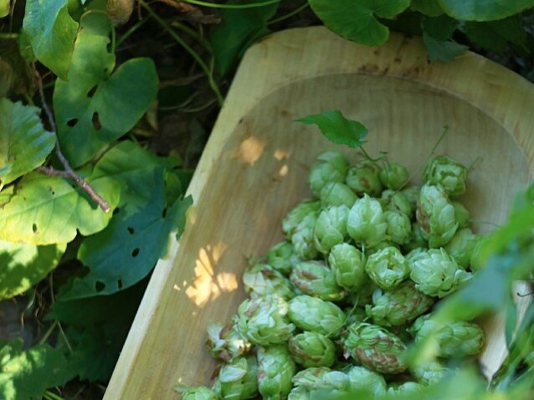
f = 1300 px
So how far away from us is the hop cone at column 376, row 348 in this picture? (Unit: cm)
about 69.5 cm
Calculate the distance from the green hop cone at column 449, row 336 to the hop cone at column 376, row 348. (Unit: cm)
about 4.2 cm
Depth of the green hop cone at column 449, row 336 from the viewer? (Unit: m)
about 0.677 m
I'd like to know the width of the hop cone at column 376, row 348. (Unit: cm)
about 2.3 cm
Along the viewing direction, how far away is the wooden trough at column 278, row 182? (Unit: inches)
about 31.0 in
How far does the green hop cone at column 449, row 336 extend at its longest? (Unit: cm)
about 3.8 cm
